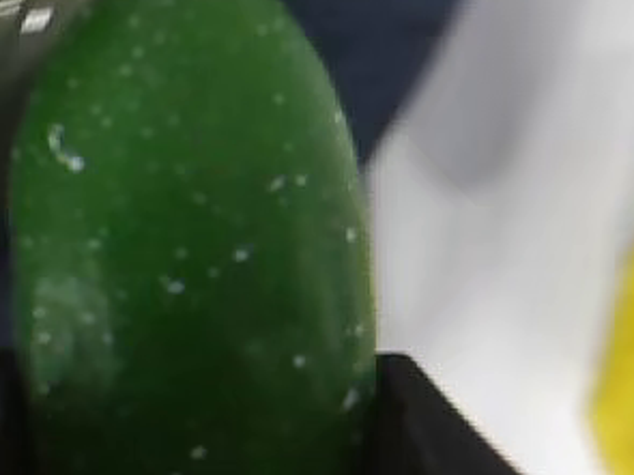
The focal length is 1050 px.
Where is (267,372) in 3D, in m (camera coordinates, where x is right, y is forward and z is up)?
(-0.005, 0.102, -0.013)

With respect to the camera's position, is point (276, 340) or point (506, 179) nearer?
point (276, 340)

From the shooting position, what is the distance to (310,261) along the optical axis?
10.4cm

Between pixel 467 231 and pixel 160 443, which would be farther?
pixel 467 231

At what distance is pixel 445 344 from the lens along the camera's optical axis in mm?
273

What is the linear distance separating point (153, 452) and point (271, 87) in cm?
3.8

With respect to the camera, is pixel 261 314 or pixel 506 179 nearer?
pixel 261 314

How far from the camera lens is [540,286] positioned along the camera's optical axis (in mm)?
256

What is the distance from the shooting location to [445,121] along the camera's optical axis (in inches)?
9.98

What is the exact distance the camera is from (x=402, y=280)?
10.72 inches

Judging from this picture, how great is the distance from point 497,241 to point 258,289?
0.163m

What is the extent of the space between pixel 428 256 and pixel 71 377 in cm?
17.1

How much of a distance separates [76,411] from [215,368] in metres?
0.016

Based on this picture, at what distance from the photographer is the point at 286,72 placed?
0.108 metres

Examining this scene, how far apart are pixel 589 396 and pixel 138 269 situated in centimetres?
18.2

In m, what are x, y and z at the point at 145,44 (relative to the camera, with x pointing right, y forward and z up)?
(-0.017, 0.104, 0.019)

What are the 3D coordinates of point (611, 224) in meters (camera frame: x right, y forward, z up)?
(0.065, 0.244, 0.003)

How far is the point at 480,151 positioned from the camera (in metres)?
0.252

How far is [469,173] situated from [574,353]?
49mm

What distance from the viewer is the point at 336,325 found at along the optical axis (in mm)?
106

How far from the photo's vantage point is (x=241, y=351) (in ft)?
0.333
